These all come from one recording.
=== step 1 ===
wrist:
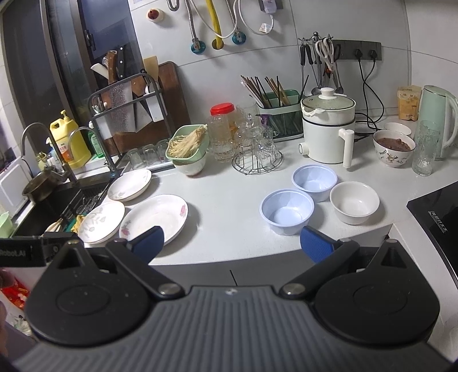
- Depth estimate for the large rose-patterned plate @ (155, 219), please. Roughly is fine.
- About 22 inches
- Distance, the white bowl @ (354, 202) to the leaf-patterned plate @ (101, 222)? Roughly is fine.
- About 29 inches
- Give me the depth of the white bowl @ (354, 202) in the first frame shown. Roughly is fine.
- About 18 inches
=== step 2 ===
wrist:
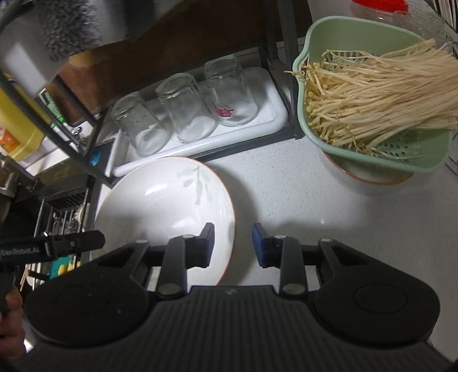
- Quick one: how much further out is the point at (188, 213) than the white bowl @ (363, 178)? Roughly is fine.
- About 4 inches
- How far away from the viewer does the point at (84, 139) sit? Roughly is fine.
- About 13 inches
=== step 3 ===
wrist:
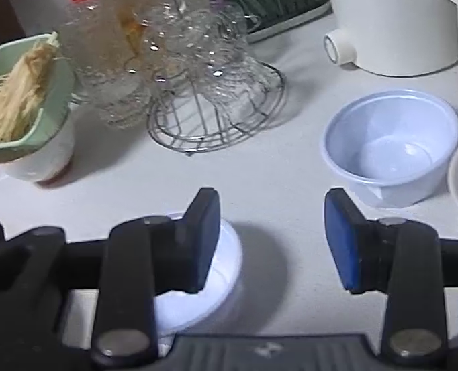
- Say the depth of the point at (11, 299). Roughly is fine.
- About 3 inches
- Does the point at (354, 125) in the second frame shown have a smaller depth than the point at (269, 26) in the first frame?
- Yes
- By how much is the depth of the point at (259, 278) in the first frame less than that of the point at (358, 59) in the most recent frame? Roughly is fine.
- 3 inches
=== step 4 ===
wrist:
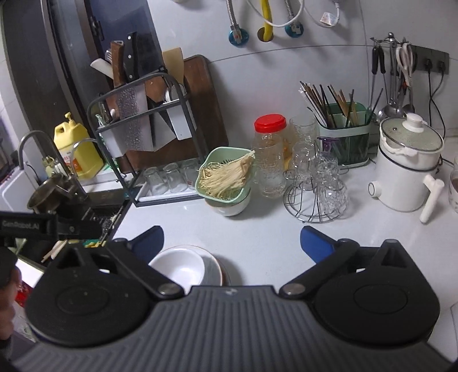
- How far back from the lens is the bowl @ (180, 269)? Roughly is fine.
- About 16 inches
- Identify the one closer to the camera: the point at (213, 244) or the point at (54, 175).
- The point at (213, 244)
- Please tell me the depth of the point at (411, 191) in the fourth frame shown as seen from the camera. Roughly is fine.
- About 14 inches
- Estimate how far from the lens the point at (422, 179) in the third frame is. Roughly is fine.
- About 14 inches
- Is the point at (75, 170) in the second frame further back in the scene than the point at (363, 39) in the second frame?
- Yes
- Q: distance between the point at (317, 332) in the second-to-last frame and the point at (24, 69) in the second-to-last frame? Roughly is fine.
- About 15 inches
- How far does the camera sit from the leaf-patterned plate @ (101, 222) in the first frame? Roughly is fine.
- About 23 inches
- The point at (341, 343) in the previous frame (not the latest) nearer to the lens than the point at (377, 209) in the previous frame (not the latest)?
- Yes
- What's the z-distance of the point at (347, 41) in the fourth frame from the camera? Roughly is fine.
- About 18 inches
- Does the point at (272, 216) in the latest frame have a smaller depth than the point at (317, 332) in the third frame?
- No
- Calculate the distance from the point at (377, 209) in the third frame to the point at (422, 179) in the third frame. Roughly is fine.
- About 2 inches
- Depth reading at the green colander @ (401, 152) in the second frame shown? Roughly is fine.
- About 5 inches
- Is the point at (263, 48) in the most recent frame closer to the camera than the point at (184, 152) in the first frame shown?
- Yes
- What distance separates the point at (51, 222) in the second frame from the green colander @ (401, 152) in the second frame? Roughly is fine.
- About 27 inches
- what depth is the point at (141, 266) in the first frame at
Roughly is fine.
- About 3 inches
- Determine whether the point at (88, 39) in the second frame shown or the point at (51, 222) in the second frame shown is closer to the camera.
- The point at (88, 39) in the second frame shown
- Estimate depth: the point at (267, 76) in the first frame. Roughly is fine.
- About 30 inches
